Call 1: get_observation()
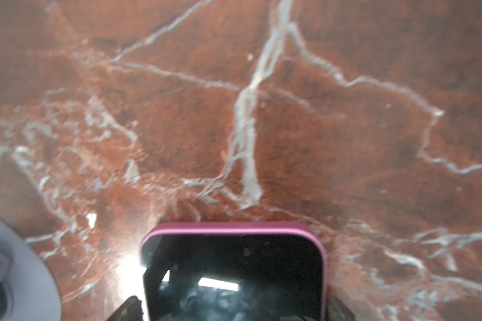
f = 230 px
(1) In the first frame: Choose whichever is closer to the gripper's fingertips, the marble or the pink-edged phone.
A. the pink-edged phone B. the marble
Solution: A
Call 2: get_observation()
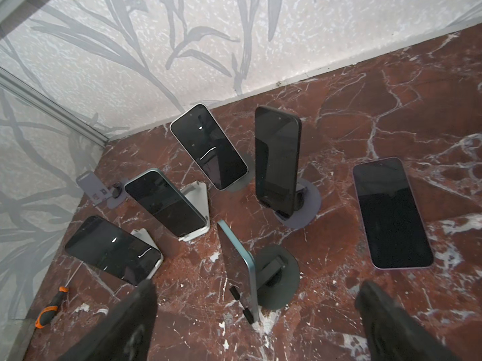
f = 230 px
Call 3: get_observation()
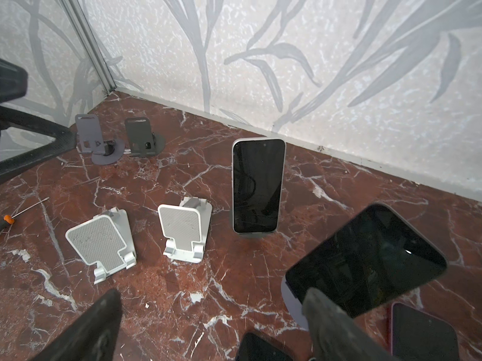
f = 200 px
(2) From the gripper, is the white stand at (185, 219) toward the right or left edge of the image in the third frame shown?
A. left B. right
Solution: A
